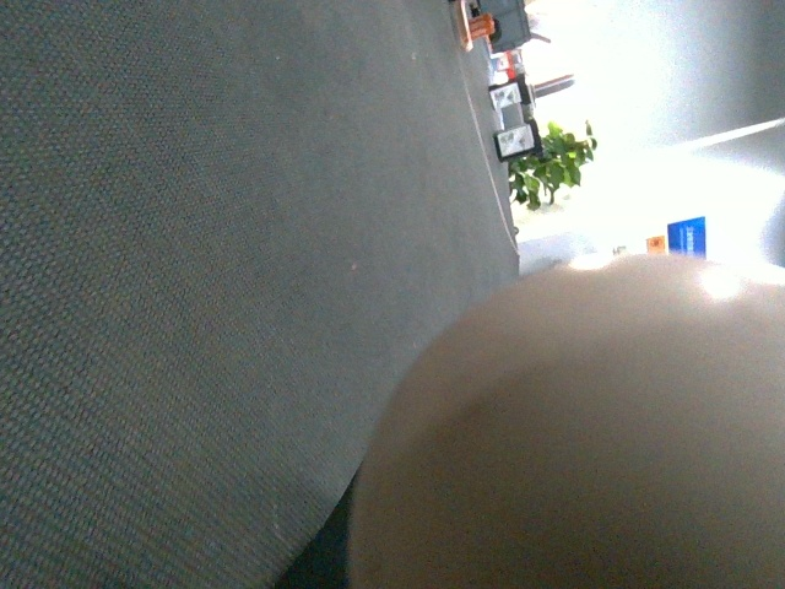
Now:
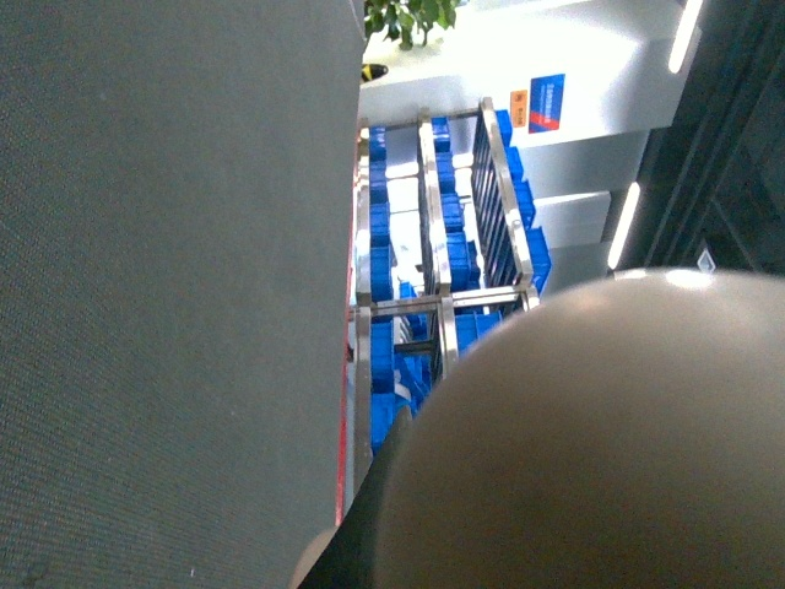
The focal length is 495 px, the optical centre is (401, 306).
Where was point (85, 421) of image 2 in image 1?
out of view
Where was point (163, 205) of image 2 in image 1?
out of view
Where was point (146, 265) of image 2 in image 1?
out of view
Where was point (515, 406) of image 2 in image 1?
on the gripper
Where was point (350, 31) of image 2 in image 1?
[509, 266]
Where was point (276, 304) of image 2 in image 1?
out of view
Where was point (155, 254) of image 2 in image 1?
out of view
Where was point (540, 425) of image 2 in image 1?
on the gripper
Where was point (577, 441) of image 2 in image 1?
on the gripper
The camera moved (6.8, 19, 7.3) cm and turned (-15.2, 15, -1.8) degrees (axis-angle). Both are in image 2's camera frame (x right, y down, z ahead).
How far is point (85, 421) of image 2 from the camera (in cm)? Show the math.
In image 1: out of view, so can't triangulate
Depth by eye ~ 21.6 cm
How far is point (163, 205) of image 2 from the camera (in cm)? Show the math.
In image 1: out of view, so can't triangulate
Depth by eye ~ 29.2 cm
